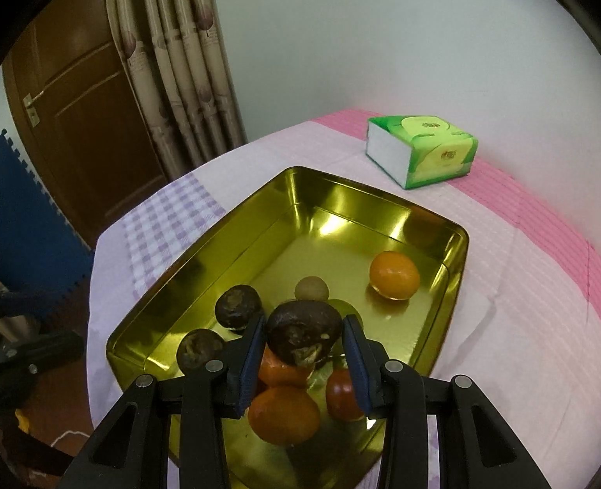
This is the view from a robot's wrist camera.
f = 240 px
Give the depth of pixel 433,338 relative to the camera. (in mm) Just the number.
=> 126
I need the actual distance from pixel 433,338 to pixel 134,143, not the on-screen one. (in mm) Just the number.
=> 1246
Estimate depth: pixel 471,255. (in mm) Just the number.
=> 195
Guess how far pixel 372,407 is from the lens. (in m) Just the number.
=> 0.059
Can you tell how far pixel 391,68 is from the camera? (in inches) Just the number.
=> 14.2
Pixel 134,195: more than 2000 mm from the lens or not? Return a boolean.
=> False
